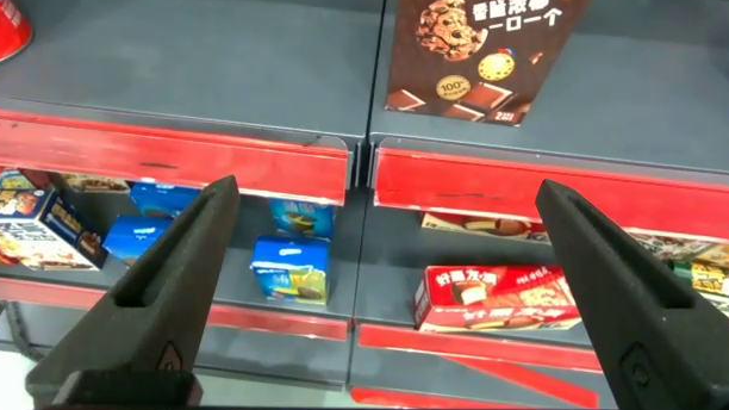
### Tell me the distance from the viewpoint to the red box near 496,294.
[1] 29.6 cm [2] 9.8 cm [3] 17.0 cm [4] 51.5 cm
[4]

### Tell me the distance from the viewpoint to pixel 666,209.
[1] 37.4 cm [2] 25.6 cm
[2]

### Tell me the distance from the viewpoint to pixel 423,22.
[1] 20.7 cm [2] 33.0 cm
[1]

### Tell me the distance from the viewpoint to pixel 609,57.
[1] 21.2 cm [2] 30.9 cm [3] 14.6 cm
[2]

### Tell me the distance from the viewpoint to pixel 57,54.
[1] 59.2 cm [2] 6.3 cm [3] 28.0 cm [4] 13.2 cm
[3]

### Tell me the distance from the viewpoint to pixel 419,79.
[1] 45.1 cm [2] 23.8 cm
[2]

